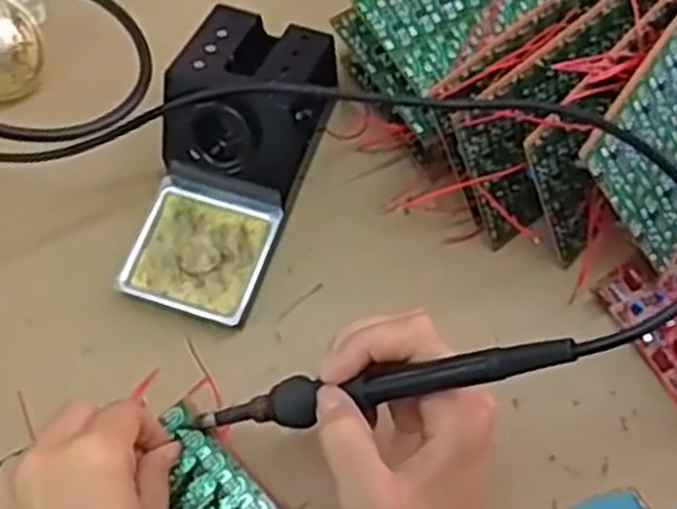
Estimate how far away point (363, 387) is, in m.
0.370
